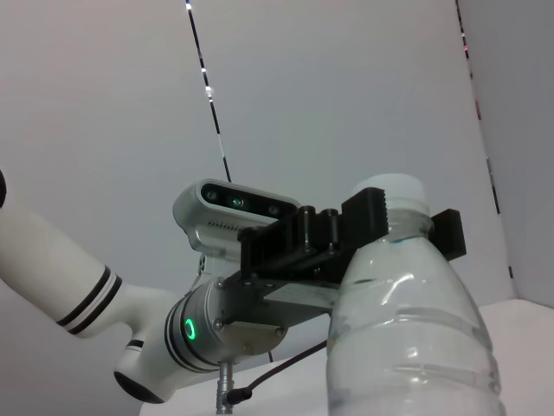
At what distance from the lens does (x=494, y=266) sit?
2.729 feet

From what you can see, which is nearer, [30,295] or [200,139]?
[30,295]

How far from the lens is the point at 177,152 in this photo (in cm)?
77.1

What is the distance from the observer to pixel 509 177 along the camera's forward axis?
78.0 cm

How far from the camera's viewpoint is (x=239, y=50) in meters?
0.774

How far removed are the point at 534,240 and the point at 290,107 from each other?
1.321 feet

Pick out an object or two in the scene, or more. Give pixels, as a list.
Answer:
- bottle [408, 347]

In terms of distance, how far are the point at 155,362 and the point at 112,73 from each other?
18.95 inches

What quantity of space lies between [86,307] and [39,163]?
389mm

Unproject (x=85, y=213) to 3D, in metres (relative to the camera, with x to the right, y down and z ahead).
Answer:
(-0.284, 0.006, 0.759)

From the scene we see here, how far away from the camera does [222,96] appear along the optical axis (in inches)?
30.48

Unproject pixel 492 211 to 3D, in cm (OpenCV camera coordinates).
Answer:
(32.9, 0.3, 82.7)

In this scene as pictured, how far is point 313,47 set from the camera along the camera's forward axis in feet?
2.577

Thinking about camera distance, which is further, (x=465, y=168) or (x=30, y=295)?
(x=465, y=168)

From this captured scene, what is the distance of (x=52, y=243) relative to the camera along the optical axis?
16.76 inches

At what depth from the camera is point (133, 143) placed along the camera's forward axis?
2.501 ft

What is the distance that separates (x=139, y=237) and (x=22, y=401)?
287 millimetres

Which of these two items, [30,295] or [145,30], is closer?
[30,295]
